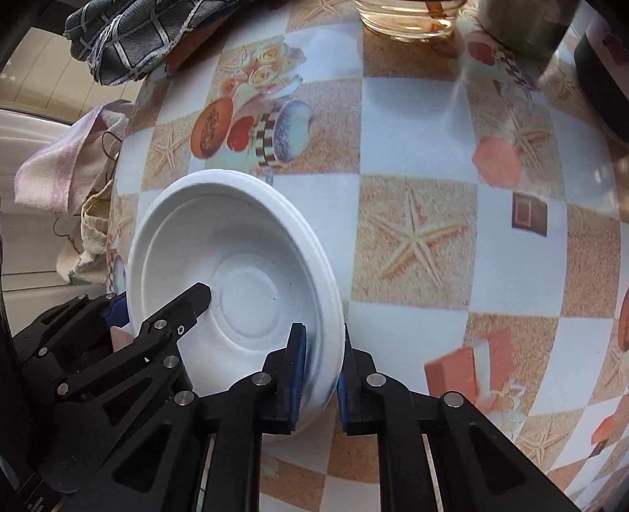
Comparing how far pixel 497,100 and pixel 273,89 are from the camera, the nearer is pixel 497,100.
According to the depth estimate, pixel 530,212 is 9 centimeters from the camera.
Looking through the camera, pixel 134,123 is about 19 centimeters away.
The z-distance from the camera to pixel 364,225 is 12 centimeters.
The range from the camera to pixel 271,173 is 14 centimeters.
